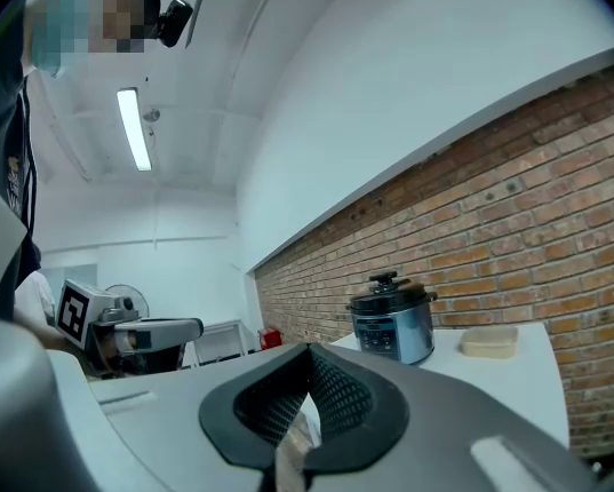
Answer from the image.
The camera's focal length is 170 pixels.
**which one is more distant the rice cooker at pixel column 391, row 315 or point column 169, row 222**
Point column 169, row 222.

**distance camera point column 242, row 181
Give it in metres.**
2.675 metres.

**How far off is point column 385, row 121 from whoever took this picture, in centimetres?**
59.6 centimetres.

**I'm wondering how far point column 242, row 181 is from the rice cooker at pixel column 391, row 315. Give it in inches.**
113.9 inches.

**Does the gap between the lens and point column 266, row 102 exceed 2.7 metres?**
No.

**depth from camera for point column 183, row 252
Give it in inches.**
97.7 inches.

